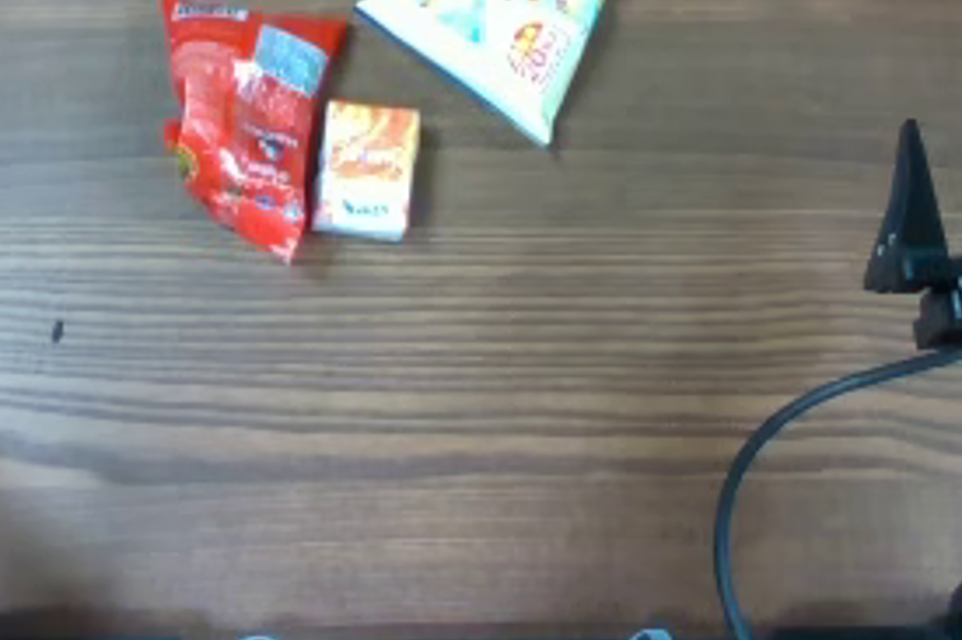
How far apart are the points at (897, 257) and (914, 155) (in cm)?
5.6
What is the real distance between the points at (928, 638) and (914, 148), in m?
0.22
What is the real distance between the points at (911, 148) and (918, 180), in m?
0.02
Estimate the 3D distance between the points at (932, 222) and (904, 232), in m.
0.01
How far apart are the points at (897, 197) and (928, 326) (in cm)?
6.3
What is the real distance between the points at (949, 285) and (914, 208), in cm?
3.7
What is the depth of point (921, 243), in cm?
68.9
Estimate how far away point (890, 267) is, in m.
0.70
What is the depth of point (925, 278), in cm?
70.1
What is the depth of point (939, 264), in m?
0.69
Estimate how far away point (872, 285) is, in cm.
73.5
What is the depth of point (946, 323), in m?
0.69
